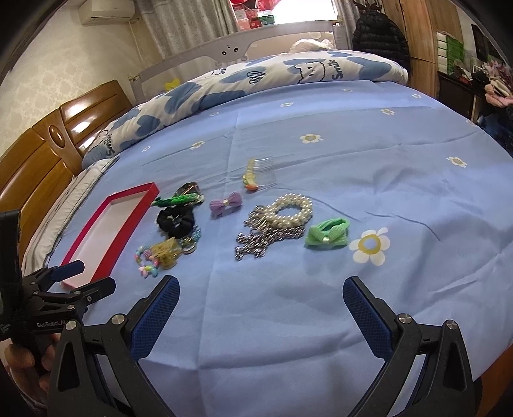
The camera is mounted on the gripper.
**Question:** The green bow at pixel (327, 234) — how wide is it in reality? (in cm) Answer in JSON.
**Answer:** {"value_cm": 3.4}

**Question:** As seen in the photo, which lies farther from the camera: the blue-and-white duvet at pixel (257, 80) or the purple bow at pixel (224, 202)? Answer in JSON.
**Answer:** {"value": "blue-and-white duvet"}

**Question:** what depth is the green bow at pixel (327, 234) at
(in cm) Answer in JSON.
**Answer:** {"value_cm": 21.1}

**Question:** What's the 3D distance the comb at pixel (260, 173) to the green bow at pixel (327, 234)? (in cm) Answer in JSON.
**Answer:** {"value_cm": 20.4}

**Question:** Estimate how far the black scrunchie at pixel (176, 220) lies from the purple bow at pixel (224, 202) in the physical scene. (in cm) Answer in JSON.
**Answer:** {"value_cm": 8.7}

